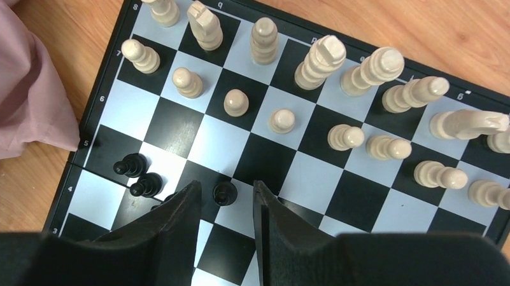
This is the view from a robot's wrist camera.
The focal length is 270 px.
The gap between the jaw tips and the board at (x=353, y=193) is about 8.3cm.
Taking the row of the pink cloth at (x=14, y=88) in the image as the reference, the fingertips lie below it.
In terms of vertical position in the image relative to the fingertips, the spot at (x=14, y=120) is further up.
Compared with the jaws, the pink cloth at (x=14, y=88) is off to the left.
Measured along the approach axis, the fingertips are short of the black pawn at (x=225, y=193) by 0.7cm.
